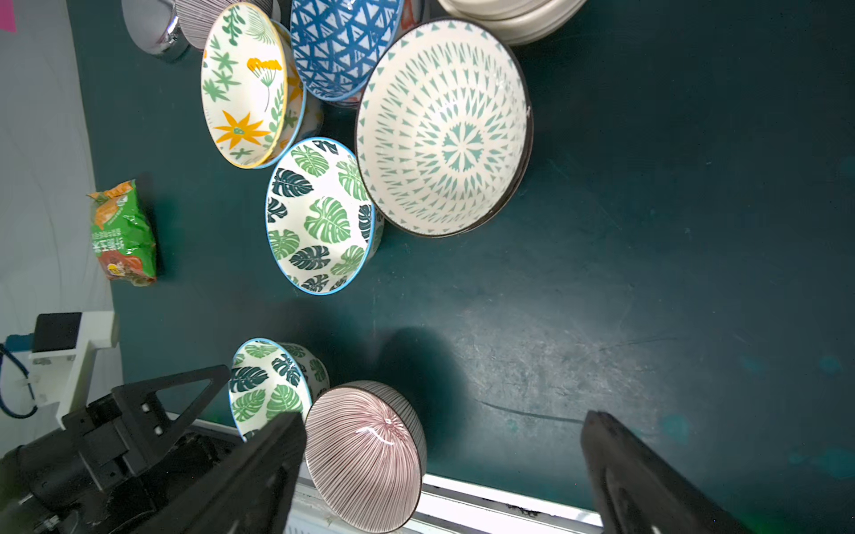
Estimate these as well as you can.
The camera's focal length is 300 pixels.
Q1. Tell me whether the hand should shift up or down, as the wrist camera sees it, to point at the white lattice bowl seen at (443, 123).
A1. Up

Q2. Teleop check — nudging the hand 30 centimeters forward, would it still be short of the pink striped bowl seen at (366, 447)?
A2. No

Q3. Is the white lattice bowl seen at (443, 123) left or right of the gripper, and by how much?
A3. 0.8 centimeters right

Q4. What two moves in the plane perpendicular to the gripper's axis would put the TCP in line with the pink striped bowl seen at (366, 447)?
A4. 5.9 centimeters left; 17.4 centimeters down

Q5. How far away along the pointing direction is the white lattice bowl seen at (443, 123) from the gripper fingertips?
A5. ~18.6 centimeters

